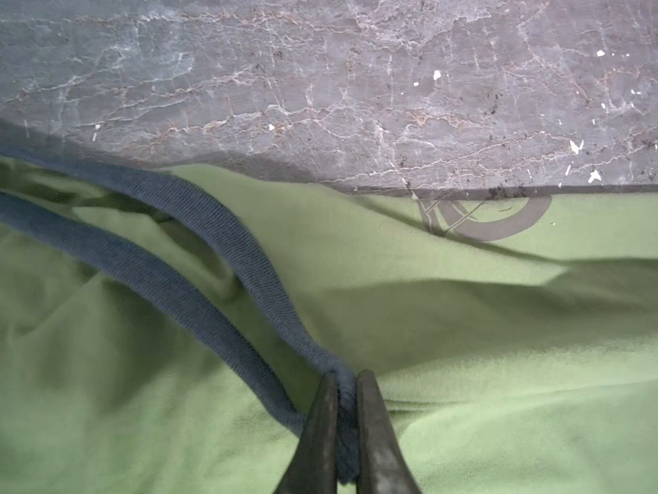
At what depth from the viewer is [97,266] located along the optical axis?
133 mm

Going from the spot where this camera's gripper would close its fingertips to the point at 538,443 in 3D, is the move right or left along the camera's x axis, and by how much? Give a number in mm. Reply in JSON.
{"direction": "right", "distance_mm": 111}

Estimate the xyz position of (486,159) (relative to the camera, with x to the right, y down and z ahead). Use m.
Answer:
(0.107, -0.055, 0.177)

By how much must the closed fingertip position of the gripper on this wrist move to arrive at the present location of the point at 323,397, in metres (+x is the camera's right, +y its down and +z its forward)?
(-0.008, -0.007, -0.013)

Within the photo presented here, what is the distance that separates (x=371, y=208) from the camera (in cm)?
16.1

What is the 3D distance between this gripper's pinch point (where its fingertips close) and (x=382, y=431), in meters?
0.027

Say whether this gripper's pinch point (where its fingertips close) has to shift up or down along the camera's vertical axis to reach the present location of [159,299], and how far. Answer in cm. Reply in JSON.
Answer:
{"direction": "up", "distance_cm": 2.6}

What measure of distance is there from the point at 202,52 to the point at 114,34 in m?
0.045

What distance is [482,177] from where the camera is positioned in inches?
6.90

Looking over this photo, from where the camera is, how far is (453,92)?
0.178 metres

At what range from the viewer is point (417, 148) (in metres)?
0.172

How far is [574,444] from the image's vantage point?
0.497 ft

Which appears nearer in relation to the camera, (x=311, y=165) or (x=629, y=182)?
(x=311, y=165)

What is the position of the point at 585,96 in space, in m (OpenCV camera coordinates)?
(0.193, -0.106, 0.190)

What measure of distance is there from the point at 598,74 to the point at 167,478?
0.361 meters

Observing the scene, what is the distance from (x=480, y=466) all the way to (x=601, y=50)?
0.289 m

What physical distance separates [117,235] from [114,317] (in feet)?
0.117

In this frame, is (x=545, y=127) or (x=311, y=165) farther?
(x=545, y=127)

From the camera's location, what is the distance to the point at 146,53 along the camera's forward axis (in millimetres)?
158

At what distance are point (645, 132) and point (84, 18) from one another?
38.2 cm

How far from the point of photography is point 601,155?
18.8 cm

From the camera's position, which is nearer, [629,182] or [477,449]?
[477,449]

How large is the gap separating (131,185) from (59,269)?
0.047 meters

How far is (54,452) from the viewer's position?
126 millimetres

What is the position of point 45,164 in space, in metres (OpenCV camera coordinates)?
(-0.139, -0.038, 0.146)
